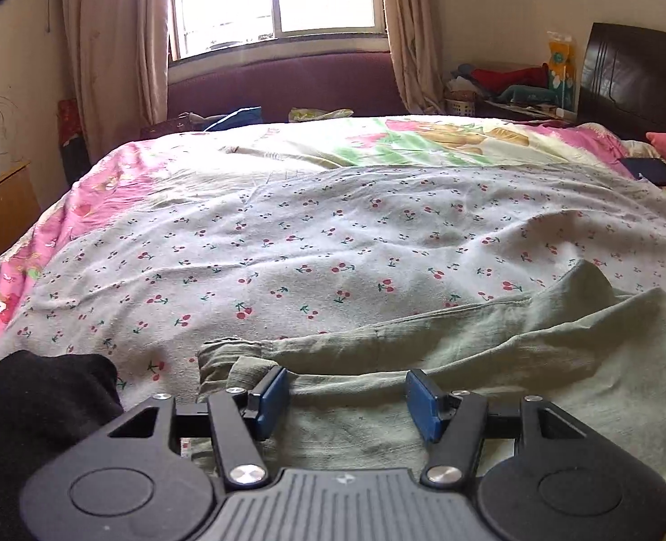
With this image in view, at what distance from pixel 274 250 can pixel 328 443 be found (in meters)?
0.220

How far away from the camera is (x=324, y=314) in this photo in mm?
243

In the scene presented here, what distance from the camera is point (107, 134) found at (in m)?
1.600

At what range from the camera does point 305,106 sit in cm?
181.5

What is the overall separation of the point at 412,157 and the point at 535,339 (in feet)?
1.468

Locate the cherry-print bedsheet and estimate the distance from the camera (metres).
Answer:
(342,236), 0.340 metres

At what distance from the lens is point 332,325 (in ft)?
0.763

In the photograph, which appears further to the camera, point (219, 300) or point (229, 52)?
point (229, 52)

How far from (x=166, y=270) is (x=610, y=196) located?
65.9cm

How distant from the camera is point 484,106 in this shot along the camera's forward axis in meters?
1.587

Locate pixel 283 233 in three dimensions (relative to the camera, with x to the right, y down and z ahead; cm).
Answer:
(-5.3, -4.0, 35.8)

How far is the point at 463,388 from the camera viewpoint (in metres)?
0.158

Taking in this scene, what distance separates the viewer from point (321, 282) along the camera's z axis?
27.0cm

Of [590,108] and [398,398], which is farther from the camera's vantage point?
[590,108]

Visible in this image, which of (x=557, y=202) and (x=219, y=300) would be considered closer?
(x=219, y=300)

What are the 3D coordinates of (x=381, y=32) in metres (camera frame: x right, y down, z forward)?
(0.300, -1.580, 1.791)

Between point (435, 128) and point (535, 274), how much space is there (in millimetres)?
638

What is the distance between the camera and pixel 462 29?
1.654 metres
